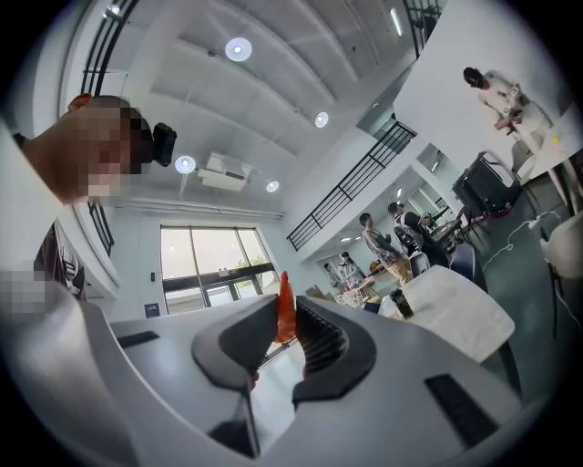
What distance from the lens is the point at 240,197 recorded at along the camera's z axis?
5.237 meters

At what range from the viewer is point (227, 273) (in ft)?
12.108

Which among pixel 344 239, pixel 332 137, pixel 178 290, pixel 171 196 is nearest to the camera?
pixel 178 290

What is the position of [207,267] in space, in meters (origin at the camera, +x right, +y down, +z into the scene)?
(-2.297, 1.034, 3.432)

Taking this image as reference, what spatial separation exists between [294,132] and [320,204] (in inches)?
113.42

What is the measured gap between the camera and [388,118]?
11.766 ft

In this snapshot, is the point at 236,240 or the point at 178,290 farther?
the point at 236,240

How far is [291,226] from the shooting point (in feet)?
19.476

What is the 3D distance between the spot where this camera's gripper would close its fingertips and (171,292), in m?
3.916

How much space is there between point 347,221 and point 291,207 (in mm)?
2550

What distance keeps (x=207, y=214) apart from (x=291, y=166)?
3880 mm

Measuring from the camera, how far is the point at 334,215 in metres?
4.650

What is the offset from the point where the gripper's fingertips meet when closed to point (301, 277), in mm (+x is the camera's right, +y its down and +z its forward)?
(467, 1727, 4913)

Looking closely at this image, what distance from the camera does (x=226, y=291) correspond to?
340.3 centimetres

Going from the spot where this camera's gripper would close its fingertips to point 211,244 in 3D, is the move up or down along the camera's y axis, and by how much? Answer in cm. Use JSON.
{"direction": "down", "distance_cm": 39.4}

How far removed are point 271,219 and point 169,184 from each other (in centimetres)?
407.5

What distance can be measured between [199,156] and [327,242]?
16.847 ft

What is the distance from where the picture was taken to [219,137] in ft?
11.074

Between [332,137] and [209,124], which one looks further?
[332,137]

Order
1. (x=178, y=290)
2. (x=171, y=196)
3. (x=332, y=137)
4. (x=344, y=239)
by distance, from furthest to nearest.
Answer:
(x=344, y=239) > (x=332, y=137) > (x=171, y=196) > (x=178, y=290)

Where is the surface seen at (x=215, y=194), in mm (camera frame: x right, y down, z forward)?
(-2643, -1275, 4471)

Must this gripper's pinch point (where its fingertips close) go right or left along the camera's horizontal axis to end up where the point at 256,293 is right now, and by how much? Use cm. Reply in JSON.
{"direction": "left", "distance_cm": 101.1}

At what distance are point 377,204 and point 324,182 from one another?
2.072m

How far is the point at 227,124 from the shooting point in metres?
3.196

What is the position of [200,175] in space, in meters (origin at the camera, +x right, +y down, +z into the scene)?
(-2.476, -1.533, 3.299)

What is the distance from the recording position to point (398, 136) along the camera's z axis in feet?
10.233

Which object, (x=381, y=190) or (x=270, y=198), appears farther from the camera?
(x=270, y=198)
